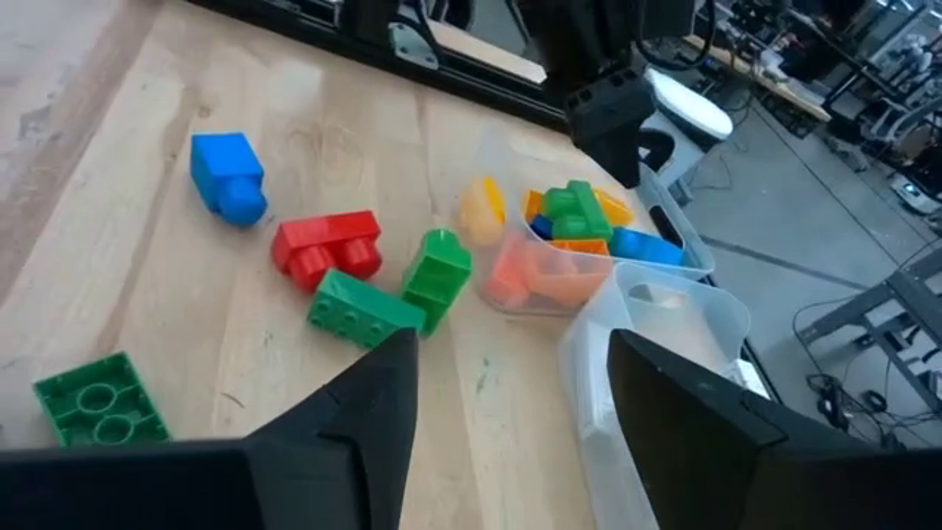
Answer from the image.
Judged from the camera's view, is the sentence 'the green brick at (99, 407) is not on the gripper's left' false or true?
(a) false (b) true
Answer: a
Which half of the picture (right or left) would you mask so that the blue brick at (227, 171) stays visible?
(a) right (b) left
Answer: a
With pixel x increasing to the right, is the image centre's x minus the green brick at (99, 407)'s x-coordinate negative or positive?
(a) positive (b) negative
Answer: a
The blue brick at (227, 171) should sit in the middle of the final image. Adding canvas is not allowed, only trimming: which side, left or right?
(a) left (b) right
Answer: b
